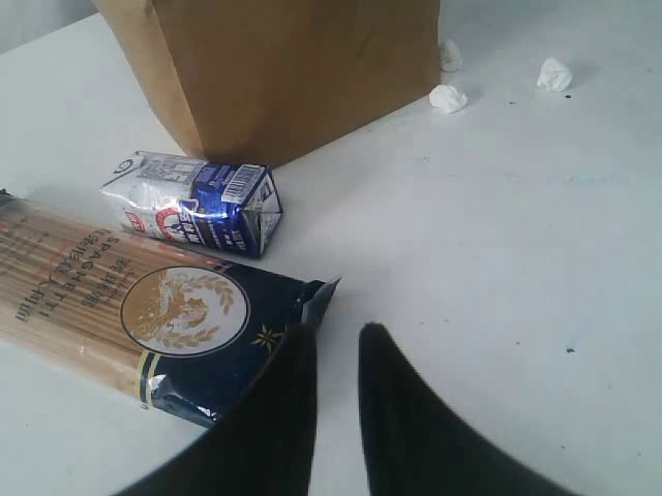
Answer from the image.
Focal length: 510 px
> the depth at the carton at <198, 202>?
Estimated at 296 mm.
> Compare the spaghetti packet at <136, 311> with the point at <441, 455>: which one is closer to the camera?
The point at <441, 455>.
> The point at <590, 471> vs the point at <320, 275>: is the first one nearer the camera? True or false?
True
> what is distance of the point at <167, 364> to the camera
Around 243 mm.
